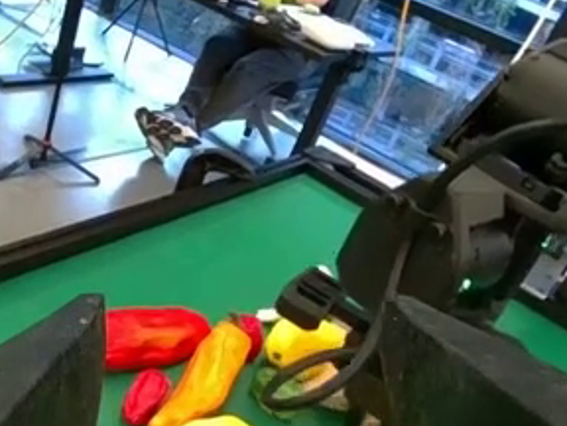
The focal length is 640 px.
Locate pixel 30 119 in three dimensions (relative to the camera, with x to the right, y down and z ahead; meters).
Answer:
(-1.016, -0.376, 2.440)

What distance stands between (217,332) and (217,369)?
35 mm

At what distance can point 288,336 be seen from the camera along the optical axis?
0.47 metres

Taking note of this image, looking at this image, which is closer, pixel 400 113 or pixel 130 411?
pixel 130 411

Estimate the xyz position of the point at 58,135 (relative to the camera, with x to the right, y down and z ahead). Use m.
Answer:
(-0.893, -0.308, 2.420)

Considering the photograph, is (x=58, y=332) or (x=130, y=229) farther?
(x=130, y=229)

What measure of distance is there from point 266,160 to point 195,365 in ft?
8.41

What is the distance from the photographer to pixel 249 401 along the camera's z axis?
1.455 ft

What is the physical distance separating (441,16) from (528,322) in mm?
2861

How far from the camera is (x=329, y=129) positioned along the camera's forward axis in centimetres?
368.3

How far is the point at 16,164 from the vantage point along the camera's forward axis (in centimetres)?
210.4

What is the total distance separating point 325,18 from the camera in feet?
7.62

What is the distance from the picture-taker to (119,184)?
228.5cm

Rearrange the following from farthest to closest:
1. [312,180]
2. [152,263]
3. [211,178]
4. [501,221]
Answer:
[312,180] → [211,178] → [152,263] → [501,221]

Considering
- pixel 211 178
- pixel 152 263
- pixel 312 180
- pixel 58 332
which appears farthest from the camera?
pixel 312 180

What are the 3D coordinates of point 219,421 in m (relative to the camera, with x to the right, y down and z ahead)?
(-0.037, 0.117, 0.357)

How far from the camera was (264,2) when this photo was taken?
88.22 inches

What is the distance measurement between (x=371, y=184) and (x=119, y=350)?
1.756ft

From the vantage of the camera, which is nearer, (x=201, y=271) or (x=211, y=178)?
(x=201, y=271)

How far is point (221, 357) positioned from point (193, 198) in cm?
25.5

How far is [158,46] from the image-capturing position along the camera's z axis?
11.829 ft

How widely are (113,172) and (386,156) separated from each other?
1744mm

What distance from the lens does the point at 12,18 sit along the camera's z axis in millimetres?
3308
